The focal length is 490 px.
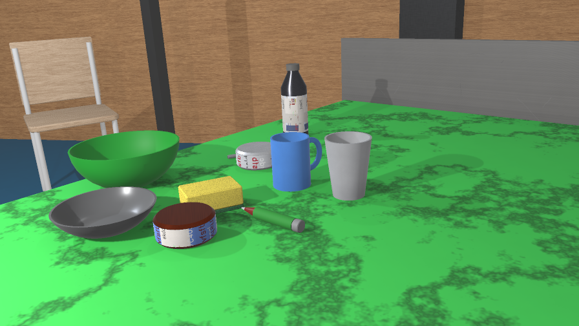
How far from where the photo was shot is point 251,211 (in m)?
0.732

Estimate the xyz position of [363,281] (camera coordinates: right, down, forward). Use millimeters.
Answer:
(84, 134, 560)

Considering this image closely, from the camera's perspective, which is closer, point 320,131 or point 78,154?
point 78,154

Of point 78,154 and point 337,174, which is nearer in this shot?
point 337,174

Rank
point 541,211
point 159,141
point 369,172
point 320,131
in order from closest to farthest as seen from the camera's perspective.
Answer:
point 541,211 < point 369,172 < point 159,141 < point 320,131

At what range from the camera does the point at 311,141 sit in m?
0.861

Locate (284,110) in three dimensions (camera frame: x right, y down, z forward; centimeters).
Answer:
(-1.3, -12.0, 113.0)

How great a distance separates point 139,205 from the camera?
0.765 m

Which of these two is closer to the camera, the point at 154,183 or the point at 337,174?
the point at 337,174

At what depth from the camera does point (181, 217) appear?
2.191 ft

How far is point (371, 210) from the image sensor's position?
2.435 ft

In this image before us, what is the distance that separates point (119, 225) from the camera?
66.6 centimetres

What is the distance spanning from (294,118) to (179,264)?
57.6 cm

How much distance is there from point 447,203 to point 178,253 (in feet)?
1.327

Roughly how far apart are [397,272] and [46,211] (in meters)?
0.571

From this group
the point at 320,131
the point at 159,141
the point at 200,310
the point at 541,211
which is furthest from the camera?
the point at 320,131

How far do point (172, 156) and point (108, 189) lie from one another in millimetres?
133

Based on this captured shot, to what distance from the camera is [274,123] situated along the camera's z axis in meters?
1.294

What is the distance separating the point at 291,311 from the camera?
512 mm

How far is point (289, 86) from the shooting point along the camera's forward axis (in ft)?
3.623

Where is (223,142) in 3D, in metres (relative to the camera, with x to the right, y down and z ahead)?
(-0.152, -0.047, 1.144)

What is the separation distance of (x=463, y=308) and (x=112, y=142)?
730 millimetres

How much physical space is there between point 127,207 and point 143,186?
0.122 meters
